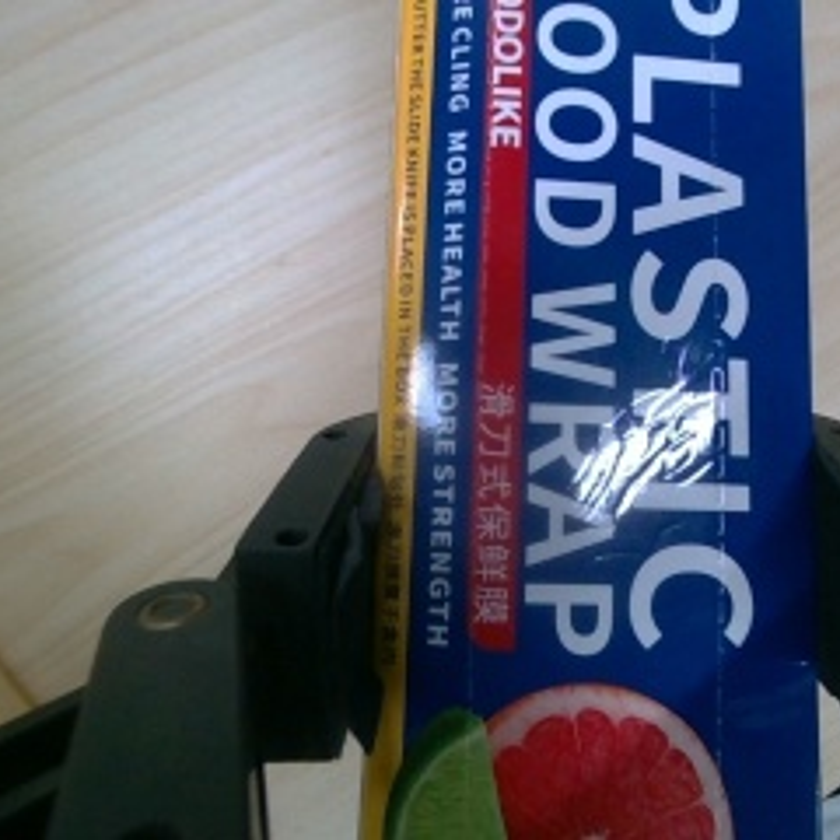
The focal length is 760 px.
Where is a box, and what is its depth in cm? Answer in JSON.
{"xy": [593, 642], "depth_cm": 8.6}
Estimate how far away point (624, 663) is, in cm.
8.6
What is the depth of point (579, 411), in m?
0.09
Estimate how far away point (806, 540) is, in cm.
9.1
